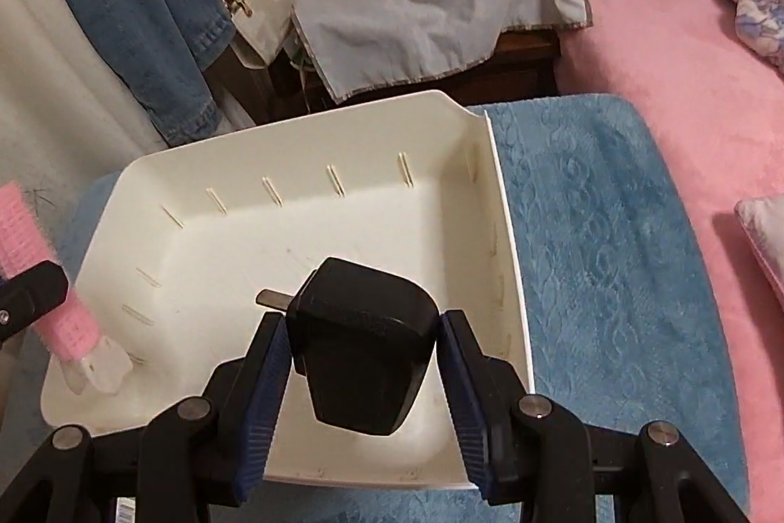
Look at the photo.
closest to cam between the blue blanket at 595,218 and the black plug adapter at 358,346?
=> The black plug adapter is in front.
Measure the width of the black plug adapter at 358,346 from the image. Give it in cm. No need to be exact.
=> Roughly 4cm.
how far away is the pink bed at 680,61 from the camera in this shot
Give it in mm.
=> Somewhere near 518mm.
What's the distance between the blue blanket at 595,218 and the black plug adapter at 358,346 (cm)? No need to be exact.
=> ~25cm
